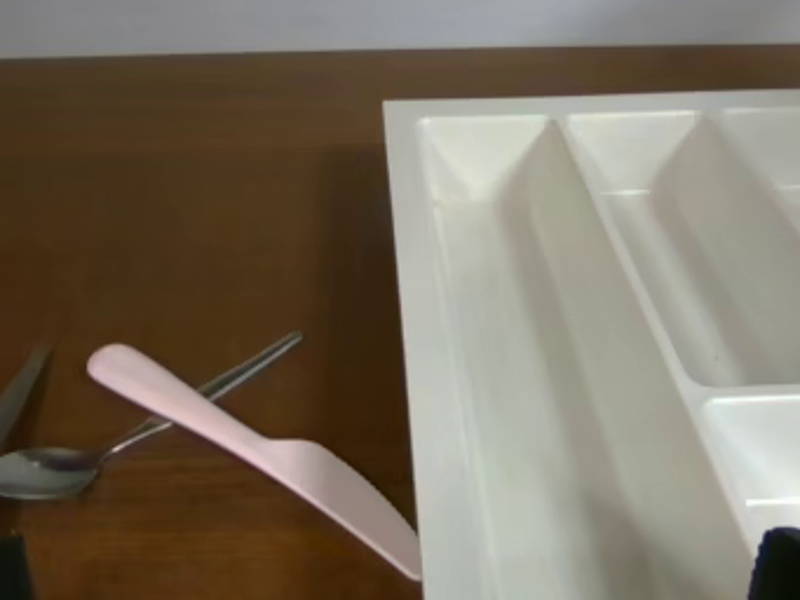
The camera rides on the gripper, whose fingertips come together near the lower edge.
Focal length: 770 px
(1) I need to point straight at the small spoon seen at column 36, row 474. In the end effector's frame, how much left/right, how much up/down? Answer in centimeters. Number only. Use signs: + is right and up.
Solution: [-13.2, -10.7]
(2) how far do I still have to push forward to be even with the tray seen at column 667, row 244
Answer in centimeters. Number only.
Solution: 30.3
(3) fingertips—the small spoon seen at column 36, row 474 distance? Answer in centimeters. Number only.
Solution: 22.8
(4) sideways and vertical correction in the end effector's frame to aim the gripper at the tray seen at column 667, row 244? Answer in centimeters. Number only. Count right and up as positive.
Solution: [+14.2, -7.6]
